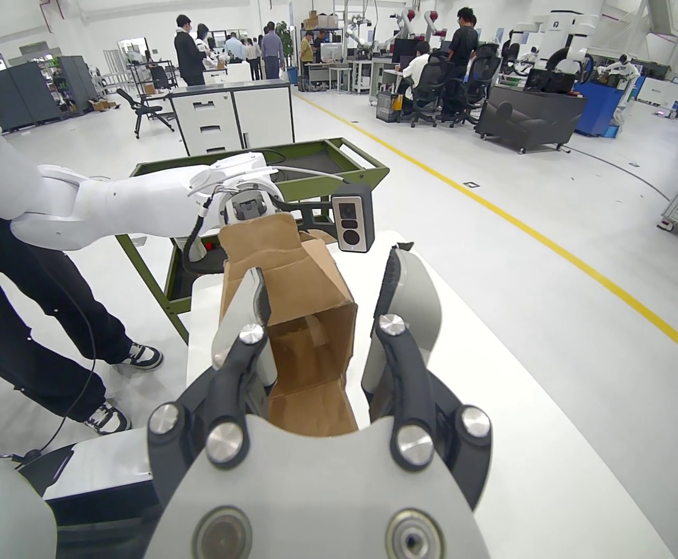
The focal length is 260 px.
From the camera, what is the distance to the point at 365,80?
511.7 centimetres

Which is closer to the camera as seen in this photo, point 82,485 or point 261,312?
point 261,312

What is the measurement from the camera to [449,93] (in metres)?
3.648

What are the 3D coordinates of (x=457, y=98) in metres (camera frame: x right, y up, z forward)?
(1.857, 2.528, 3.661)

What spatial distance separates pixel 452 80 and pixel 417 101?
0.539 metres

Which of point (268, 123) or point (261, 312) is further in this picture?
point (268, 123)

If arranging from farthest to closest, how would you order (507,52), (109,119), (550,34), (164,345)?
(109,119) > (507,52) > (550,34) > (164,345)

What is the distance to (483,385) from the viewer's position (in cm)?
43.3

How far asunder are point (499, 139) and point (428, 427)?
451.4cm

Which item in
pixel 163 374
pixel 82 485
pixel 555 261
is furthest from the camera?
pixel 555 261

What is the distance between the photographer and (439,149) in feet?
10.124

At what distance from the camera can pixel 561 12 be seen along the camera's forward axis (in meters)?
2.126

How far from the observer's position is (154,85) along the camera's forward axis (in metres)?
3.916

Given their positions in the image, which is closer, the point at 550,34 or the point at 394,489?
the point at 394,489

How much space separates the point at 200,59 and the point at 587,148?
5240 mm

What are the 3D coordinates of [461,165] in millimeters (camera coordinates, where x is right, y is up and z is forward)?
(1384, 1107, 2709)

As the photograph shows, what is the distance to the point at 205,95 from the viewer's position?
1.423 m

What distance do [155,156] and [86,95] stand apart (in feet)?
10.438

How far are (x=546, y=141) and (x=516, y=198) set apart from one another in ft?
5.227

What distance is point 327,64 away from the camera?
494.9 centimetres

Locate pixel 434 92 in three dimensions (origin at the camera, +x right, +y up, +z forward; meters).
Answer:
(1.448, 2.525, 3.549)

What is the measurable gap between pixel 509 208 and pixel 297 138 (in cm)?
253.8

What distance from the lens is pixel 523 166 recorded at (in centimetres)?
269.4
